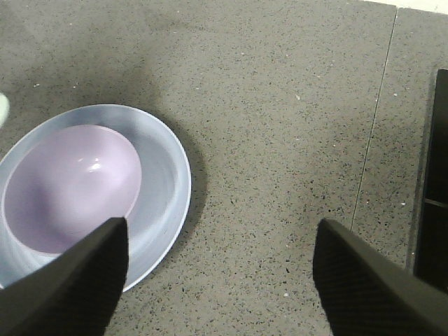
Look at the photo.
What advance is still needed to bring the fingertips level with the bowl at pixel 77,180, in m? 0.257 m.
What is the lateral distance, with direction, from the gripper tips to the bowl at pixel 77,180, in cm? Left by 16.3 cm.
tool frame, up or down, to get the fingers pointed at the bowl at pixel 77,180 Down.
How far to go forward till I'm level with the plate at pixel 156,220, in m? 0.207 m.
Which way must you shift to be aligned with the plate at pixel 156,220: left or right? Left.
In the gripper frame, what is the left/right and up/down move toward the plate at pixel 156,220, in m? Left by 0.067 m, then down by 0.117 m.
